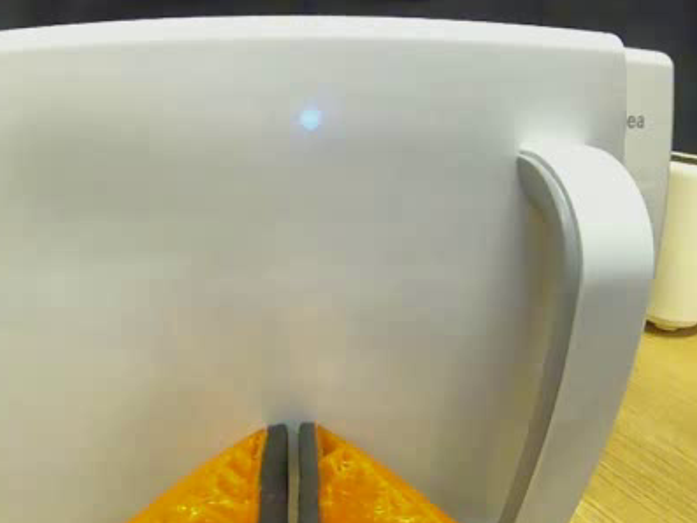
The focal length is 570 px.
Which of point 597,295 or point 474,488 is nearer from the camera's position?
point 597,295

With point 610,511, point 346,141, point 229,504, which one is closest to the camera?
point 229,504

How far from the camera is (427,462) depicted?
0.562 ft

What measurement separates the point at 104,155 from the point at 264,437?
9.5cm

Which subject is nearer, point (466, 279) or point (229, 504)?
point (229, 504)

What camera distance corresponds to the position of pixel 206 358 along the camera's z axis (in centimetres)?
14.4

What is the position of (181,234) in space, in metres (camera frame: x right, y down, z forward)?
(-0.040, -0.007, 0.132)

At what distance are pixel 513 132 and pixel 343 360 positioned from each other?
84mm

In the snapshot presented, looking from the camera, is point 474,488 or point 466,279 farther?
point 474,488

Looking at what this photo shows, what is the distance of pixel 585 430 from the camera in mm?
141

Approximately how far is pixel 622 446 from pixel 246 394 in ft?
0.880

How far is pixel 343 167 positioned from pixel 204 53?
0.046 m

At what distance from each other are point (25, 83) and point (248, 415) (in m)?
0.116

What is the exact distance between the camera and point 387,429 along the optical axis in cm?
16.4

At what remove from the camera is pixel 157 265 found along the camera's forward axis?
0.436ft

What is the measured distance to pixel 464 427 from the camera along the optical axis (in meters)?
0.169

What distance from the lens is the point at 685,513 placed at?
233mm

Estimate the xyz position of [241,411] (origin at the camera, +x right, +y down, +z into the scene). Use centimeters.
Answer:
(-2.9, 4.9, 15.2)

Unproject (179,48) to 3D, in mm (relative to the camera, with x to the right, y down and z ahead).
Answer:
(-38, -55, 116)

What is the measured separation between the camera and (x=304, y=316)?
0.146m

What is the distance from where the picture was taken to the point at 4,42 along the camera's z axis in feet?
0.346

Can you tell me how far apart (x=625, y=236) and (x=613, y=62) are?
0.205 ft

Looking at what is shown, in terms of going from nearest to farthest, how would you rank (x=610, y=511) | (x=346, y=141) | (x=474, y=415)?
(x=346, y=141) < (x=474, y=415) < (x=610, y=511)
